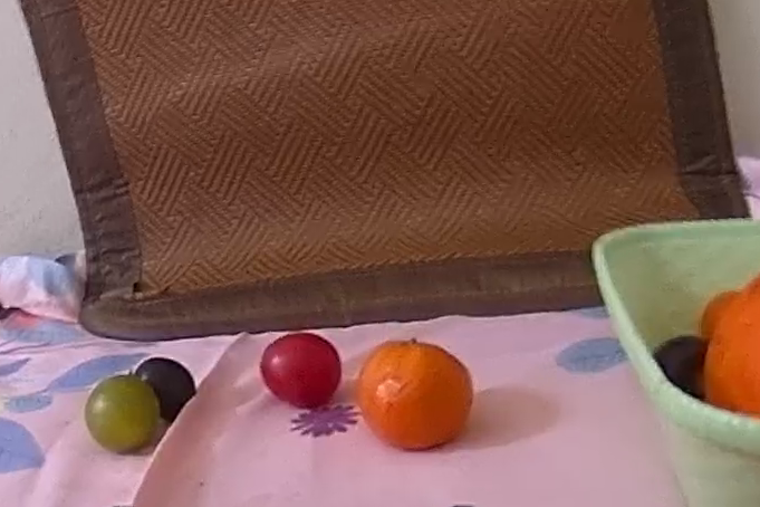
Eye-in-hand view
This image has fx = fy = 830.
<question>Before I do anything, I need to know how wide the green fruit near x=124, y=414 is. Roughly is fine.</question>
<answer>Approx. 3 centimeters.</answer>
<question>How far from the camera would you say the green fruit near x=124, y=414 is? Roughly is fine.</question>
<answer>Approx. 28 centimeters.</answer>
